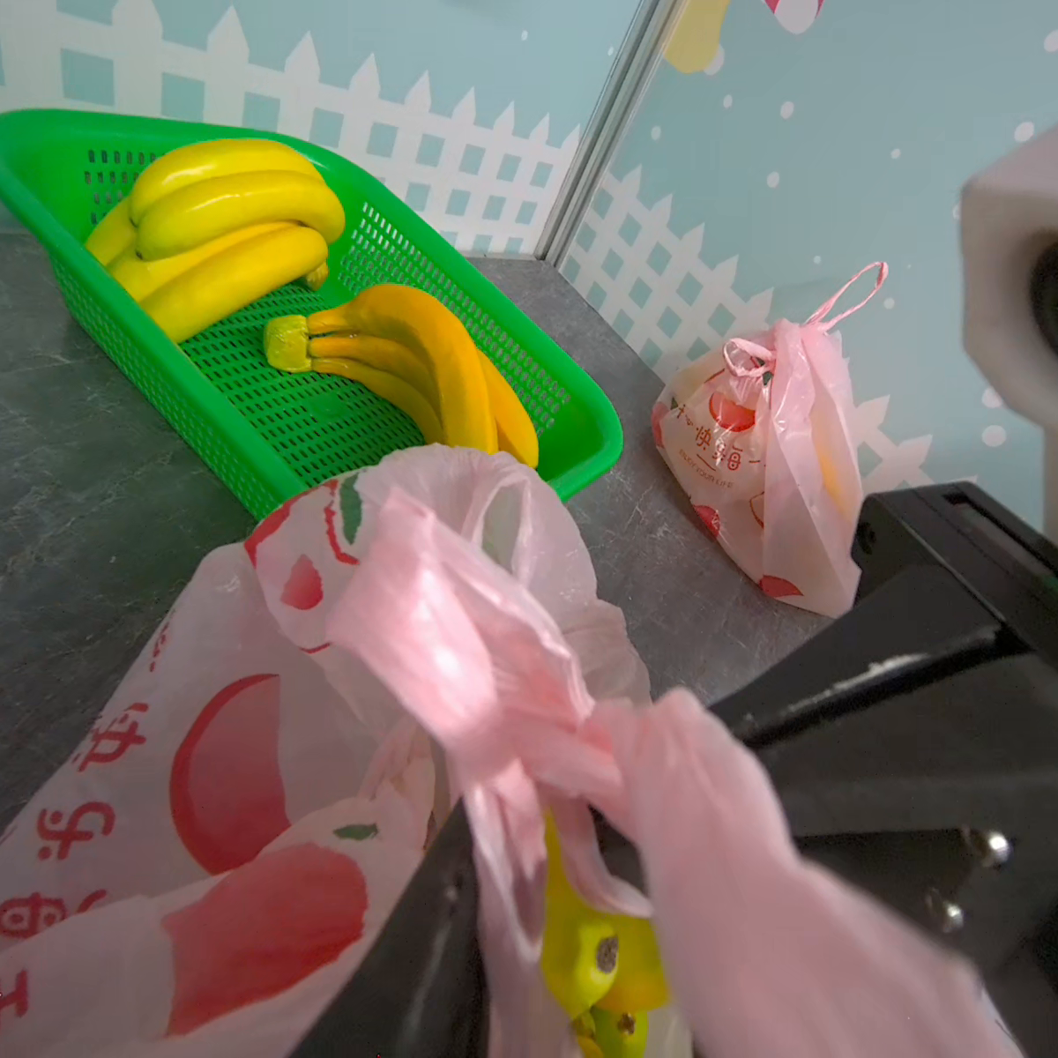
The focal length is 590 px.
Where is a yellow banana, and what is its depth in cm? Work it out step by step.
Pixel: (240, 200)
Edges: (139, 222), (339, 202)
Span in pixels = √((339 - 139)² + (222 - 202)²) = 201 px
Actual span ≈ 13.2 cm
Distance = focal length × actual span / span in pixels = 590 × 13.2 / 201 = 38.7 cm
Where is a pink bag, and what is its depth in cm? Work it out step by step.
Pixel: (757, 443)
Edges: (651, 420), (857, 439)
Span in pixels = √((857 - 651)² + (439 - 420)²) = 207 px
Actual span ≈ 19.9 cm
Distance = focal length × actual span / span in pixels = 590 × 19.9 / 207 = 56.7 cm
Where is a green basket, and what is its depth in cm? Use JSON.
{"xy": [328, 431], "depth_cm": 43.4}
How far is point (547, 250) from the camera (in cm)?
88.5
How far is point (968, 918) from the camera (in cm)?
10.1
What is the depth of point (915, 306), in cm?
63.1
